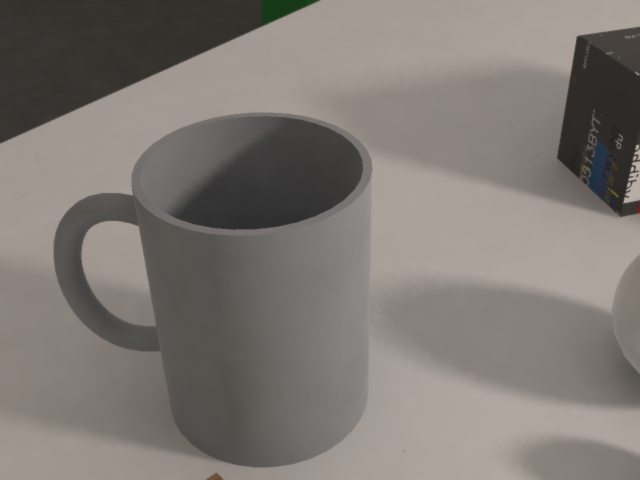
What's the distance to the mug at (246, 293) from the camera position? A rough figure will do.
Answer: The mug at (246, 293) sits 26 centimeters from the camera.
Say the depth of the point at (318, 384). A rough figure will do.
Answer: Along the camera's viewing axis, the point at (318, 384) is 29 centimeters out.
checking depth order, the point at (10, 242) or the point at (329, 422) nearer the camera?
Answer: Measured from the camera, the closer of the point at (10, 242) and the point at (329, 422) is the point at (329, 422).
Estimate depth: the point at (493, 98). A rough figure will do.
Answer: The point at (493, 98) sits 54 centimeters from the camera.
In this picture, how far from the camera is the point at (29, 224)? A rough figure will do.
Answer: Looking through the camera, the point at (29, 224) is about 44 centimeters away.
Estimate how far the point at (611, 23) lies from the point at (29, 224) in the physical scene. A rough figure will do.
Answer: The straight-line distance between the point at (29, 224) and the point at (611, 23) is 46 centimeters.
